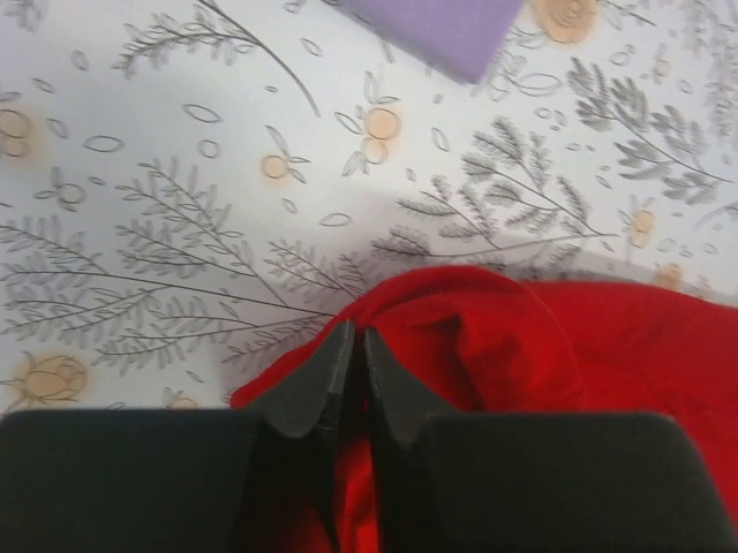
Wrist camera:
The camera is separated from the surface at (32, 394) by 6 inches.
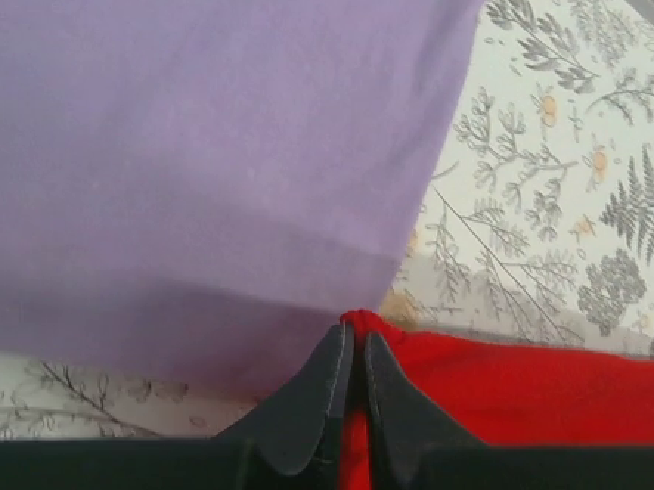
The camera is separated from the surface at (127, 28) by 8 inches.
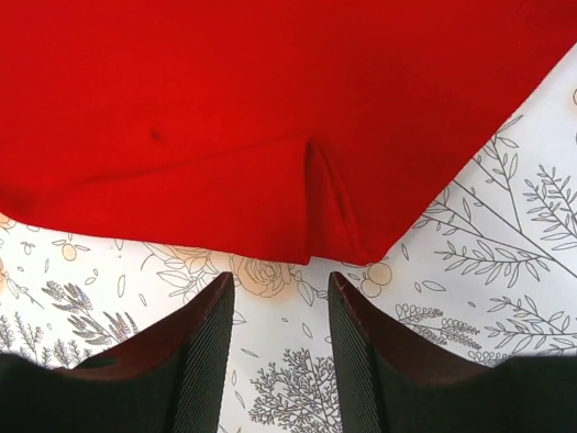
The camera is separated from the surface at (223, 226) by 7 inches.
